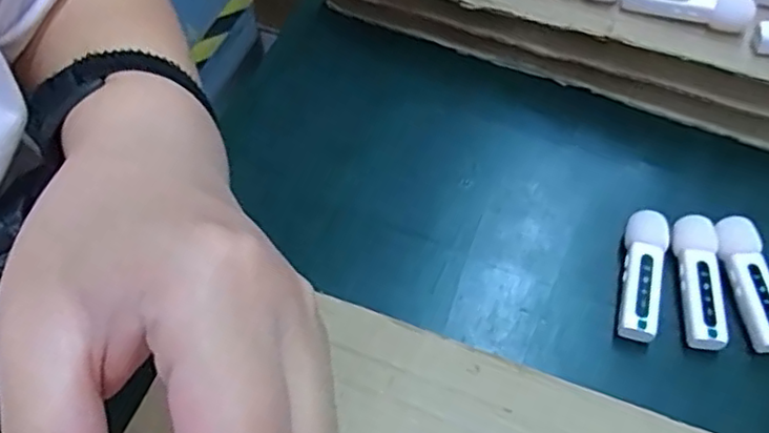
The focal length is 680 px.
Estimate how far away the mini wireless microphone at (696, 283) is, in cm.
31.6
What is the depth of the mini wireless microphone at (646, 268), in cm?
32.0
